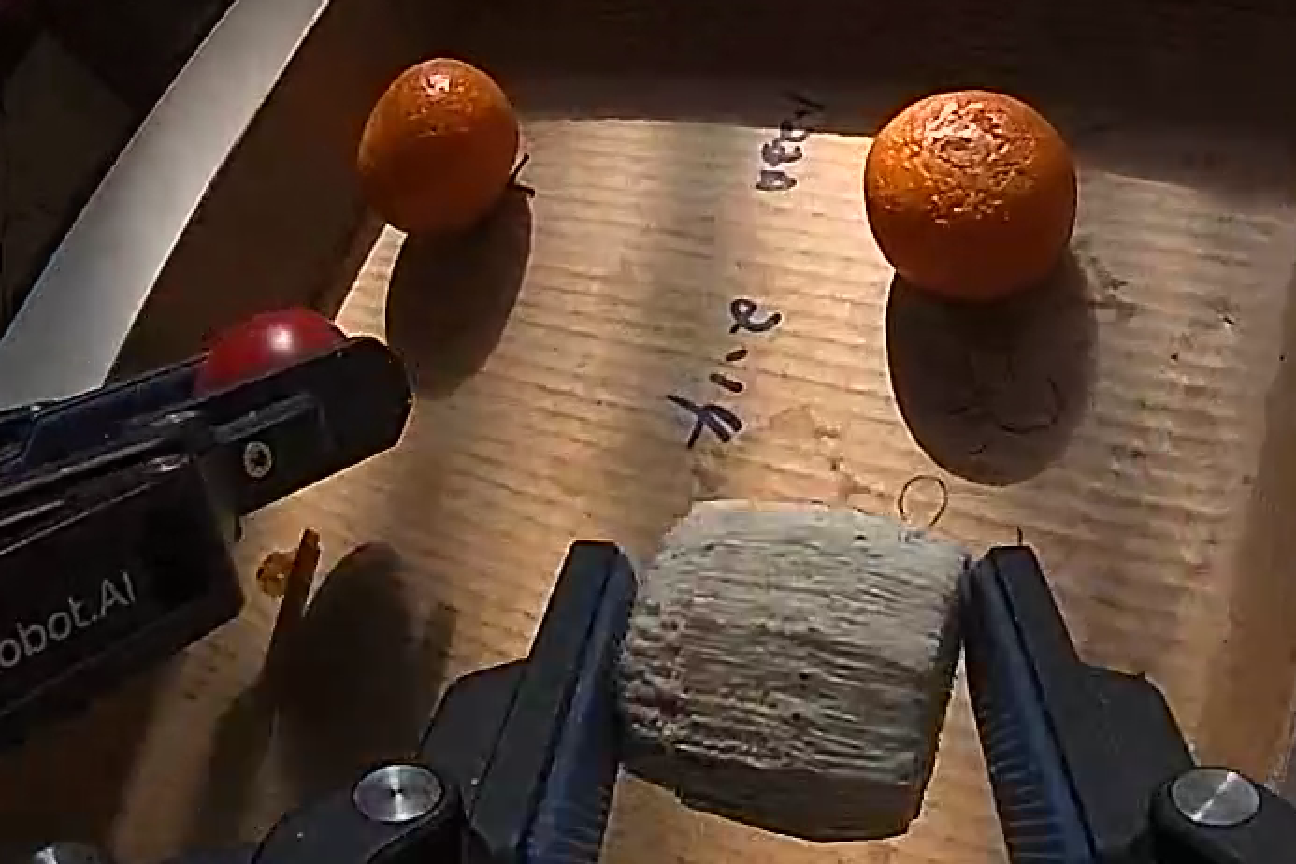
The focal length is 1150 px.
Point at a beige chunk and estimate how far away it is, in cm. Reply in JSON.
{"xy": [792, 636], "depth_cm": 10.2}
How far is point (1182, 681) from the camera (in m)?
0.15
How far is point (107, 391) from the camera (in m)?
0.17
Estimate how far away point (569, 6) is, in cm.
25.4
